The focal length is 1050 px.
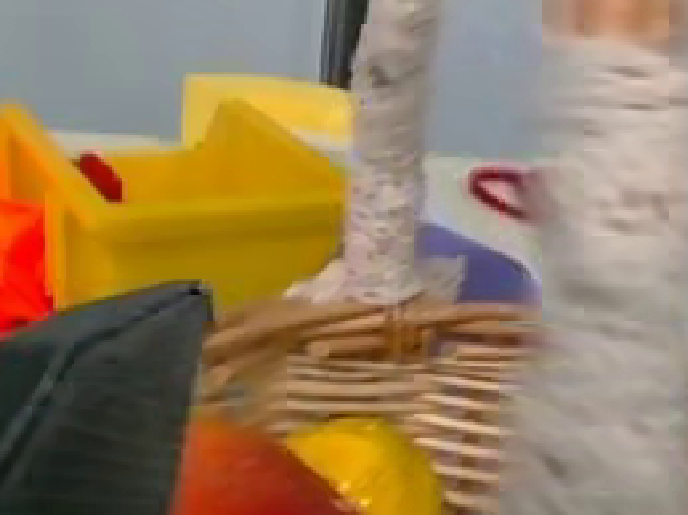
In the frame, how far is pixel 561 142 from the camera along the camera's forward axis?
10.9cm

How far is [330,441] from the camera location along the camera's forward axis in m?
0.268

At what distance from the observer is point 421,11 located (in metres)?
0.228

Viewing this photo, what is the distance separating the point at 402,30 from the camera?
0.233m

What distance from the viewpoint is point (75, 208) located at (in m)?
0.408

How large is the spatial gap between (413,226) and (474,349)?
4.2 centimetres

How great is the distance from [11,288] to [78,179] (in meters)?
0.054

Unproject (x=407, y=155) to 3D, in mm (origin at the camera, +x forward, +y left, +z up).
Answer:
(266, -17, 26)

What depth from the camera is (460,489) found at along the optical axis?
0.286 metres

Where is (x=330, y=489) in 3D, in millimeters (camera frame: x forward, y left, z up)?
(177, 2, -39)

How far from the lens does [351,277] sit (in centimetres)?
28.7

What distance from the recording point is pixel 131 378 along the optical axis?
0.272 feet
